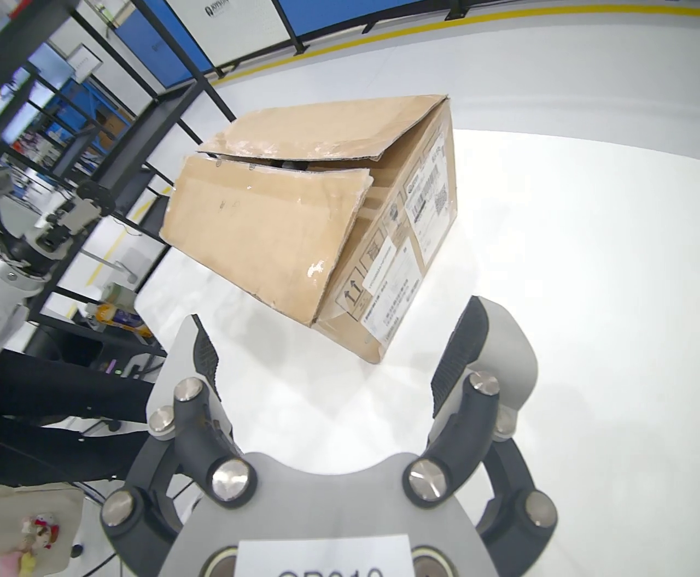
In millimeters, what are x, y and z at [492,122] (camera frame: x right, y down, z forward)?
(670, -768, 1150)

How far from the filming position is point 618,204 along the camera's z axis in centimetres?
27.8

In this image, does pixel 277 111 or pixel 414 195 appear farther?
pixel 277 111

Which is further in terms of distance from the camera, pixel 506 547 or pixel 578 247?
pixel 578 247

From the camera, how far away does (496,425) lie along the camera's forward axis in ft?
0.253

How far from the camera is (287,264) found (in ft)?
0.729

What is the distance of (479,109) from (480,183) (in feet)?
3.963

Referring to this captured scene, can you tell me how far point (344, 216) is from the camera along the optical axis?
20.4cm

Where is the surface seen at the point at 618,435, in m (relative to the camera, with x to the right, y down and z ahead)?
(0.234, 0.123, 0.209)

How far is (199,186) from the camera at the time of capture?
0.327m

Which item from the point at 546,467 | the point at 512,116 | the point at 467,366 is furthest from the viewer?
the point at 512,116

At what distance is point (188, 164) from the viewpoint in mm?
350

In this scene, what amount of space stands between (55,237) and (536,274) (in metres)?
0.657

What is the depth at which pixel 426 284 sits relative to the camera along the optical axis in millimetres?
342

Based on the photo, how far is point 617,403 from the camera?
0.217 m

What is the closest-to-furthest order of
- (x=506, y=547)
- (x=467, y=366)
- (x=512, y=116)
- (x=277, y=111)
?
(x=506, y=547)
(x=467, y=366)
(x=277, y=111)
(x=512, y=116)

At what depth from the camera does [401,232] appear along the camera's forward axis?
0.833 feet

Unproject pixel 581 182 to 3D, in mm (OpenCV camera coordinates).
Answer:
(290, -133, 305)

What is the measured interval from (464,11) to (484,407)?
2635 millimetres

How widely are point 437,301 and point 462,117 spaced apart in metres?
1.341

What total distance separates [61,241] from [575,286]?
2.260 ft

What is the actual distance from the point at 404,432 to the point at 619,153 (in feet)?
1.408

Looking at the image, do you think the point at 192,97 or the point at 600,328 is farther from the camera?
the point at 192,97
